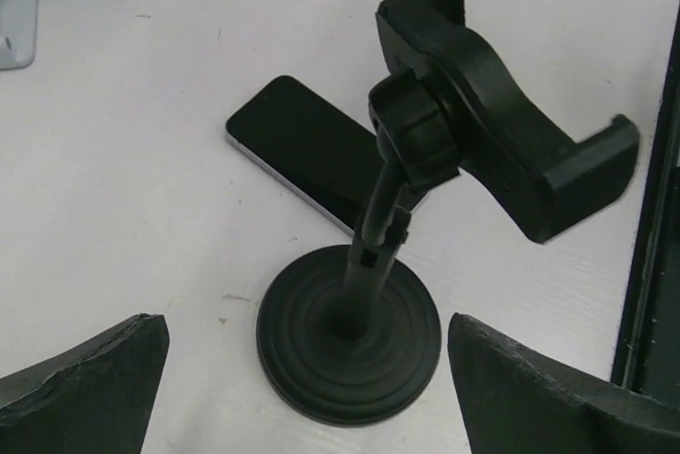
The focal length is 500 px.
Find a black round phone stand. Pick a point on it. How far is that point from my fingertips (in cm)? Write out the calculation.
Where the fingertips would meet: at (305, 327), depth ≈ 14.9 cm
Black round phone stand: at (348, 381), depth ≈ 28.4 cm
Forward = object depth - fingertip depth = 28.4 - 14.9 = 13.5 cm
Right of the fingertips ≈ 2.3 cm
Down from the fingertips ≈ 4.8 cm
Distance = √(forward² + right² + down²) = √(13.5² + 2.3² + 4.8²) = 14.5 cm
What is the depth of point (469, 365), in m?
0.130
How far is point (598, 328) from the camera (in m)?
0.309
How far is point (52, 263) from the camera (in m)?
0.326
